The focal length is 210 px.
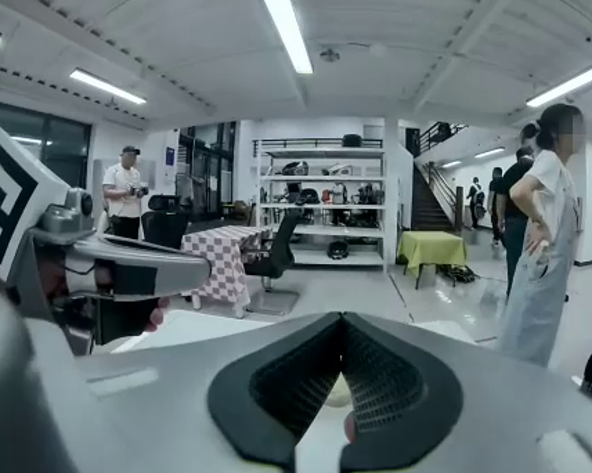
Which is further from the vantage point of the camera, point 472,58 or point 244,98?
point 244,98

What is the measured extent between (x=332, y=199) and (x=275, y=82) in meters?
2.154

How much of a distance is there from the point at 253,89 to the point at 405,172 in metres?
4.002

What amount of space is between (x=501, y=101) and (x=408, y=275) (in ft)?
11.492

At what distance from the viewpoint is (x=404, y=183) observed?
15.464 feet

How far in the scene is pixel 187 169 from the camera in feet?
20.173

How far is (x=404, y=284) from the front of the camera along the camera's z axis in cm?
256.5

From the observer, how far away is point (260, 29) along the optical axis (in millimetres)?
1738

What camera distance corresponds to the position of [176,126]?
424.7cm

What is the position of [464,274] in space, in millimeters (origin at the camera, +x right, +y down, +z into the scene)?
(2373, 616, 2390)

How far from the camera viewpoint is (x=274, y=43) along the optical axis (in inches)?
70.91

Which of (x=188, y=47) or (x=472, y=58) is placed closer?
(x=472, y=58)

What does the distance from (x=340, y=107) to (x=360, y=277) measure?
3025 millimetres

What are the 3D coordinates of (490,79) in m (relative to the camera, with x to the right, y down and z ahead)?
(2.632, -2.232, 1.640)

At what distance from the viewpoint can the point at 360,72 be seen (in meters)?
2.396

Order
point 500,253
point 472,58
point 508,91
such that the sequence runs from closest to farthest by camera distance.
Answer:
1. point 472,58
2. point 508,91
3. point 500,253

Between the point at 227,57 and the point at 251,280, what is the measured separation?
3.067 metres

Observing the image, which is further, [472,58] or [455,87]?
[455,87]

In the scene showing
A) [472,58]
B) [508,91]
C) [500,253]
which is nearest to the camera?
[472,58]

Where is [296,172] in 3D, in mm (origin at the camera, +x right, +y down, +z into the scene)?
(-10, -997, 3189)

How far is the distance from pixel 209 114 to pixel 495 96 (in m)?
5.485

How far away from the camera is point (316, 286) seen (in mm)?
2729

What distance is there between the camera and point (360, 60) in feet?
6.889
